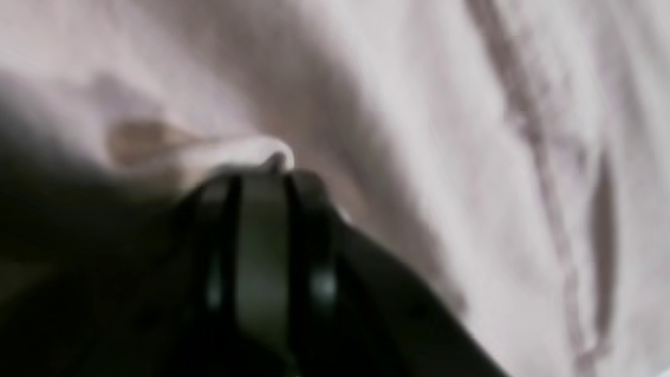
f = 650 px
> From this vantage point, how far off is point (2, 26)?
11.4 centimetres
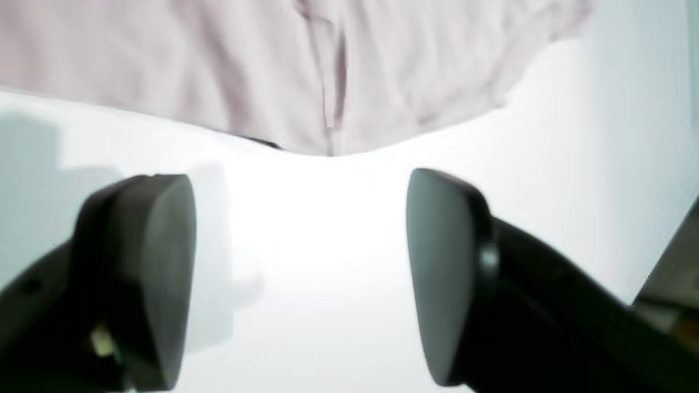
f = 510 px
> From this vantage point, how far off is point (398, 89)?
35.8 centimetres
